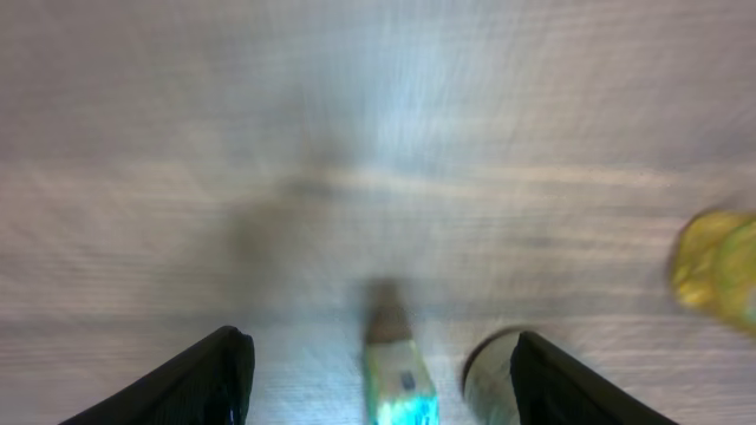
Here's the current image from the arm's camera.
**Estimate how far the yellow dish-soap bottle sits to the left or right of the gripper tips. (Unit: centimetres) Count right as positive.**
17.6

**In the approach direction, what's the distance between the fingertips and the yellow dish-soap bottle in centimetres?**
9.7

